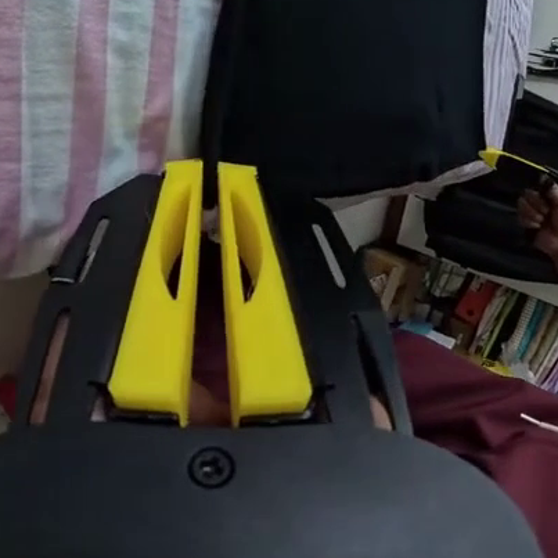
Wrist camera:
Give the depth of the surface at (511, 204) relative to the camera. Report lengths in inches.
roughly 63.6 inches

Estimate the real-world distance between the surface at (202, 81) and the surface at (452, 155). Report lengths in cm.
roughly 46.0 centimeters

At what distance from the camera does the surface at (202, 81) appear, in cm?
roughly 19.1 centimeters

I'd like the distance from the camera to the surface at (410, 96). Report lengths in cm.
roughly 37.1 centimeters

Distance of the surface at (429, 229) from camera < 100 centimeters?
no

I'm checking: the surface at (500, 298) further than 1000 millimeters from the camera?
yes

